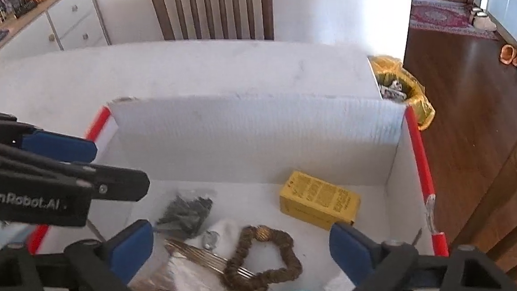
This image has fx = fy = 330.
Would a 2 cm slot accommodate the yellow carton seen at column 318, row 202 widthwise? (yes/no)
No.

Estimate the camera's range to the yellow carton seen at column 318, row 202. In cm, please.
28.7

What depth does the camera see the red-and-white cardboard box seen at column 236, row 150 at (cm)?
32.4

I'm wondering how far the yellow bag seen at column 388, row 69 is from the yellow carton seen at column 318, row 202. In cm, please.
113.6

